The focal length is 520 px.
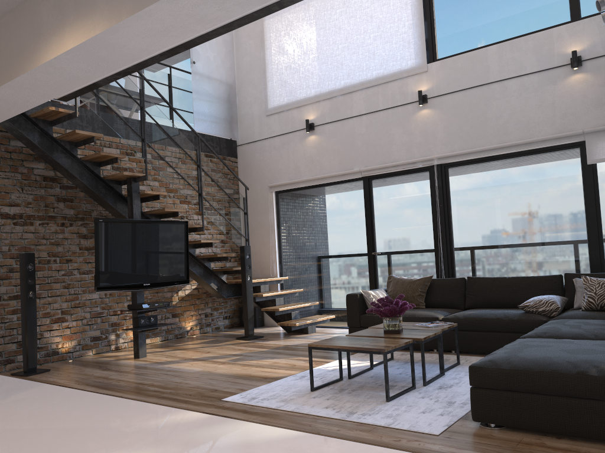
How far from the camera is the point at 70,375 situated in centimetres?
501

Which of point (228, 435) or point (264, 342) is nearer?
point (228, 435)

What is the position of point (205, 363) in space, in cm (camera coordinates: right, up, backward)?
(-97, -129, -525)

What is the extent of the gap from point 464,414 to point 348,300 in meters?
2.66

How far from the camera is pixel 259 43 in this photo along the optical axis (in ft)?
26.7

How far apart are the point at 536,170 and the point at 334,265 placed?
289 cm

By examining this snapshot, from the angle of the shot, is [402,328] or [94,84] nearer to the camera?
[402,328]

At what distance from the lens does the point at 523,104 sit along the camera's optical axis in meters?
5.78

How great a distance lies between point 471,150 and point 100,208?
14.7 ft

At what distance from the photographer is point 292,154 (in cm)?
772

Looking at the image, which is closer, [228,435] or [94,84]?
[228,435]

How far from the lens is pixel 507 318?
472 centimetres

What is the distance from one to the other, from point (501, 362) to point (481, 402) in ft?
0.80

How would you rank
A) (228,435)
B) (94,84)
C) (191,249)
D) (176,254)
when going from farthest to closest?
(191,249)
(176,254)
(94,84)
(228,435)

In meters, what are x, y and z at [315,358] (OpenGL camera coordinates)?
(0.12, -1.22, -5.14)

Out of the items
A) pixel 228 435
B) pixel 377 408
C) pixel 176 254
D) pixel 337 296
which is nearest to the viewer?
pixel 228 435

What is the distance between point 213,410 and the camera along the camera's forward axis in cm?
352

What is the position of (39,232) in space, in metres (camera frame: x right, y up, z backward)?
(-2.89, 0.02, -5.77)

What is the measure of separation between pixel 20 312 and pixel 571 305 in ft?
17.6

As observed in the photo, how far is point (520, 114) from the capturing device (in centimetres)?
580

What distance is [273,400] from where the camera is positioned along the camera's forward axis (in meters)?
3.65

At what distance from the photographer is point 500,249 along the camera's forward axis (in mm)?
6003

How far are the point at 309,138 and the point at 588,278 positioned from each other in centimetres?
415
